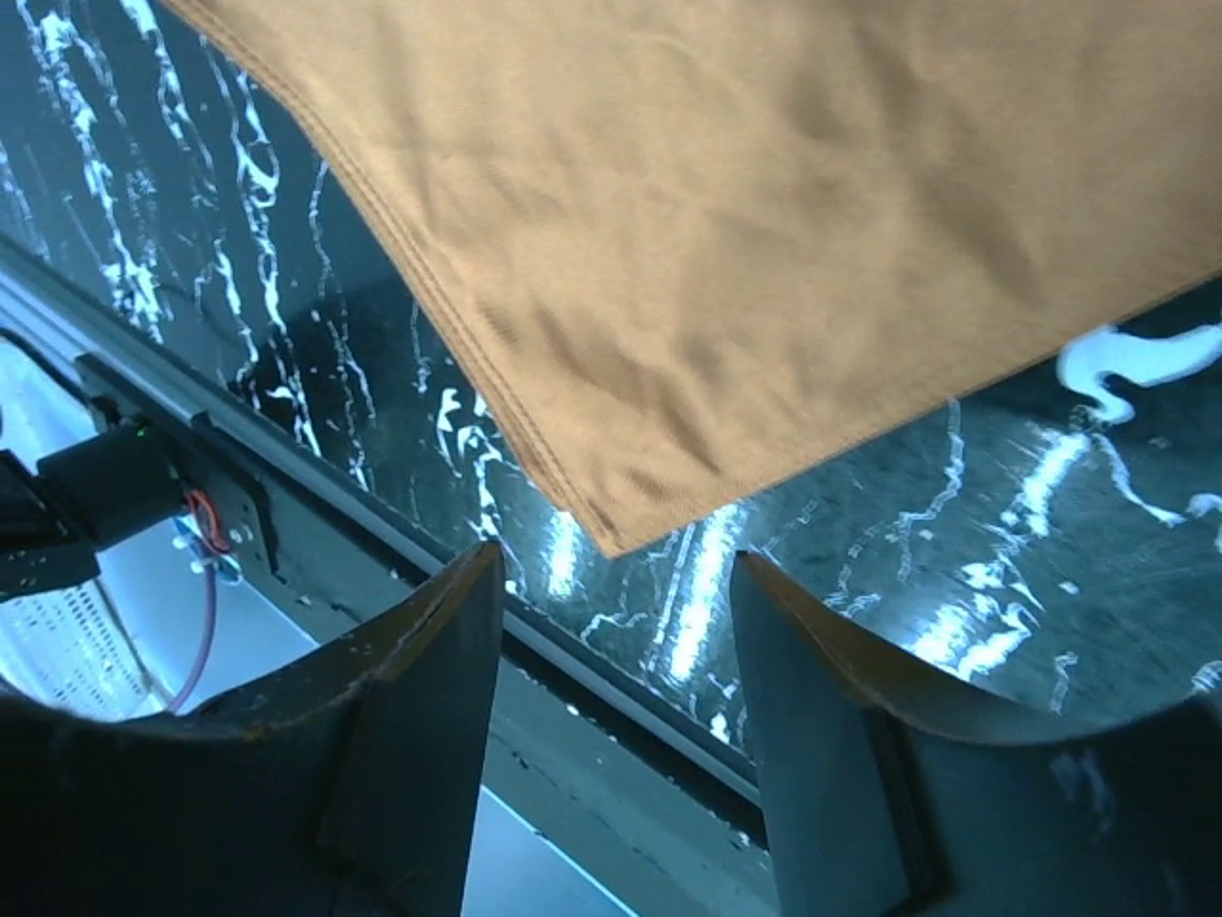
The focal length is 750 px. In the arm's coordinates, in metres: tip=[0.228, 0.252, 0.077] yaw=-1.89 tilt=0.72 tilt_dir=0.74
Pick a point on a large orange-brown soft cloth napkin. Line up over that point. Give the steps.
Large orange-brown soft cloth napkin: at (711, 237)
Going straight down, the gripper lands at: (767, 435)
Gap right in the image ≈ -0.019 m
Gap up in the image ≈ 0.048 m
Image right, in the arm's axes = (cos(yaw), sin(yaw)) = (cos(-1.89), sin(-1.89)) = (-0.314, -0.949)
Image up, in the arm's axes = (-sin(yaw), cos(yaw)) = (0.949, -0.314)
Move = gap right · image right + gap up · image up = -0.019 · (-0.314, -0.949) + 0.048 · (0.949, -0.314) = (0.052, 0.003) m
Goal = tip + move = (0.228, 0.252) + (0.052, 0.003) = (0.280, 0.255) m
Distance to move = √(0.052² + 0.003²) = 0.052 m
Lined up to begin with (within 0.02 m)? 0.052 ≥ 0.02, so no
